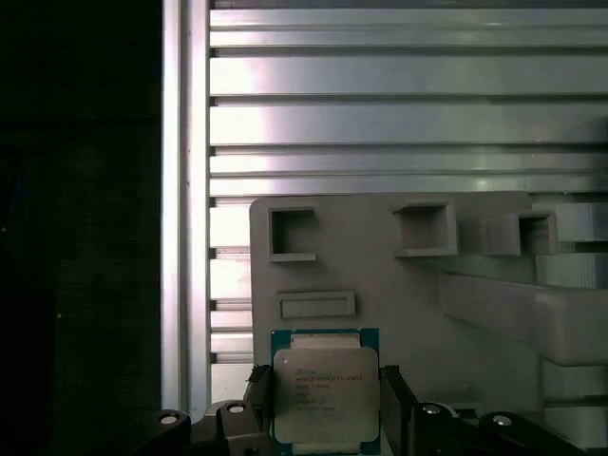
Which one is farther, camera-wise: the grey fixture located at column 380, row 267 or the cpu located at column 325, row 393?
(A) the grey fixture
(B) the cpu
A
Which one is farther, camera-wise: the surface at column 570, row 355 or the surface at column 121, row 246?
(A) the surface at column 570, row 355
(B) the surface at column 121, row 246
B
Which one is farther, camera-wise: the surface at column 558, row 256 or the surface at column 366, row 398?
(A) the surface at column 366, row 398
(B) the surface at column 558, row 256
B
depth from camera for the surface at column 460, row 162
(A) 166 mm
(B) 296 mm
B
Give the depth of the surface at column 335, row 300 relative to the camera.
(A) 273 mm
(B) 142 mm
A
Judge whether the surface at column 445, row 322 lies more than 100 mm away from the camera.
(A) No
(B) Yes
B
